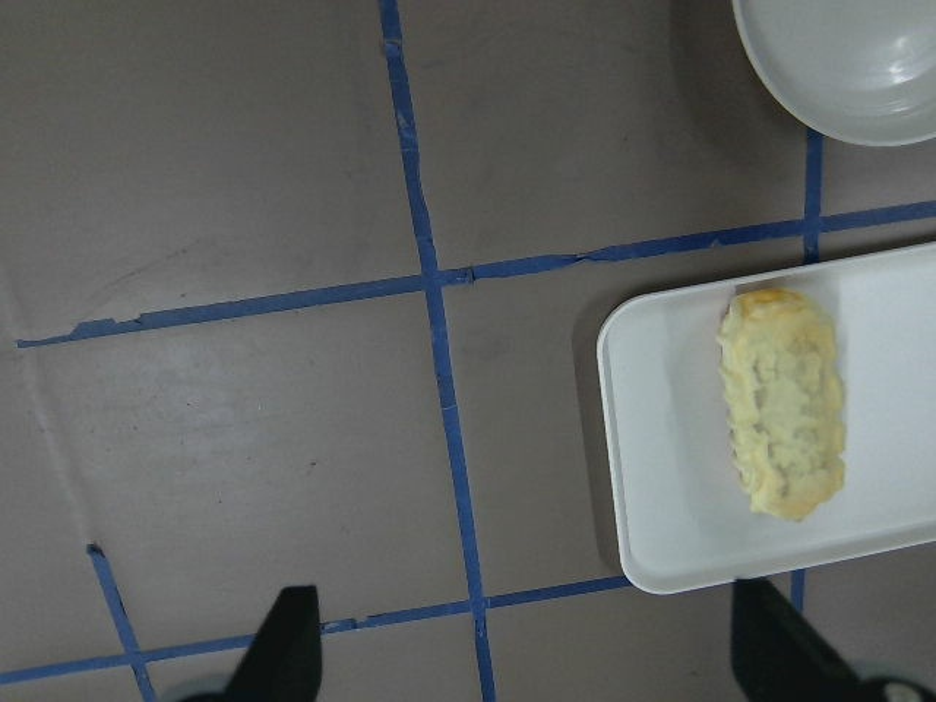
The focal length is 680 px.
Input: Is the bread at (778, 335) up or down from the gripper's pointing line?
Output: up
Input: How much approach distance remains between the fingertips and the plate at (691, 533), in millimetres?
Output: 312
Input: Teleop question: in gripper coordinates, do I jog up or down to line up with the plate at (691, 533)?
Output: down
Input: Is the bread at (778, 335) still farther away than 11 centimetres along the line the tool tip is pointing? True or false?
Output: True.
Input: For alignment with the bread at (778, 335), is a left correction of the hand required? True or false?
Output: False.
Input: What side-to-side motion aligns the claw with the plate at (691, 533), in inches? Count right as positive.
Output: 5.6
